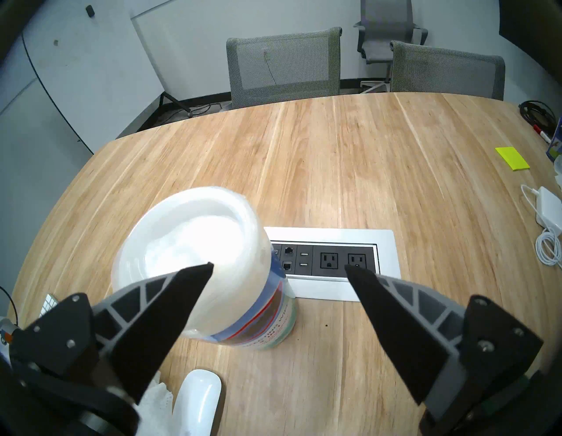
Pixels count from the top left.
### How far back from the lens is the recessed outlet panel at [331, 262]? No need to be exact. Use a full sentence.
The estimated depth of the recessed outlet panel at [331, 262] from the camera is 332 mm.

### which one closer to camera, the surface at [418, 233] or the surface at [110, 220]? Use a full sentence.
Of the surface at [418, 233] and the surface at [110, 220], nearest the camera position is the surface at [418, 233].

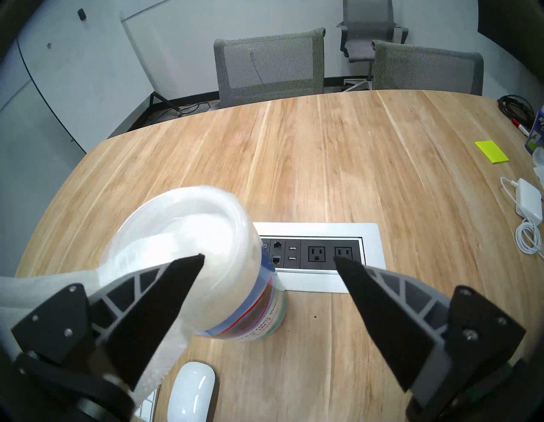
### How far back from the lens is the surface at [271, 298]? No need to be exact. Use a full sentence.
The estimated depth of the surface at [271, 298] from the camera is 189 mm.

### which one closer to camera, the surface at [392, 18] or the surface at [312, 271]? Use a full sentence.
Of the surface at [392, 18] and the surface at [312, 271], nearest the camera position is the surface at [312, 271].

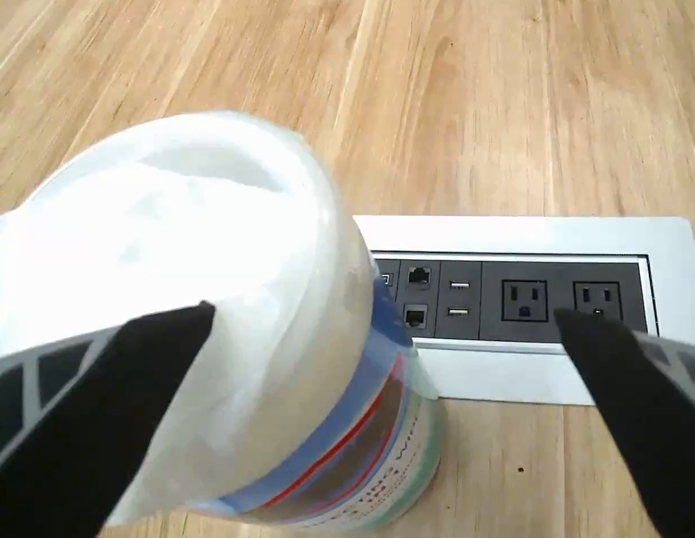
### How far back from the lens is the surface at [106, 310]? No need to be exact. Use a full sentence.
The estimated depth of the surface at [106, 310] from the camera is 133 mm.

### which one closer to camera, the surface at [282, 182] or the recessed power-outlet panel at [520, 302]? Use a full sentence.
Of the surface at [282, 182] and the recessed power-outlet panel at [520, 302], nearest the camera position is the surface at [282, 182].

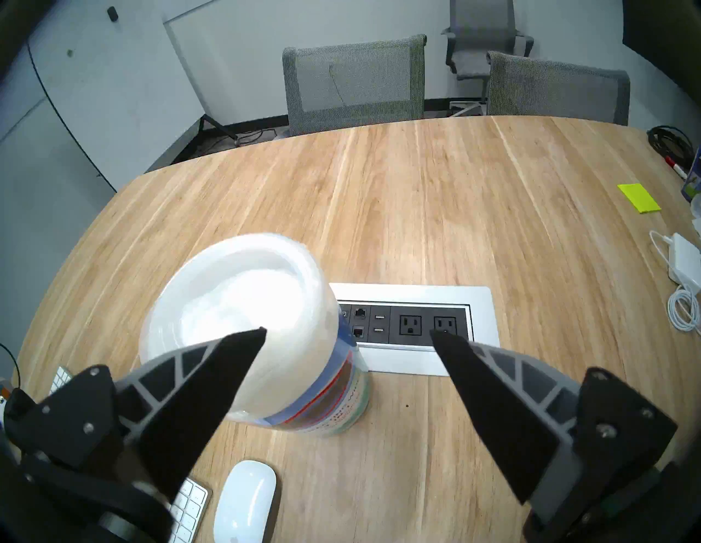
### How far back from the lens is the surface at [546, 219]? No need to be exact. Use a full sentence.
The estimated depth of the surface at [546, 219] from the camera is 396 mm.

### which one closer to camera, the surface at [190, 407] or the recessed power panel at [413, 326]? Use a full sentence.
Of the surface at [190, 407] and the recessed power panel at [413, 326], nearest the camera position is the surface at [190, 407].

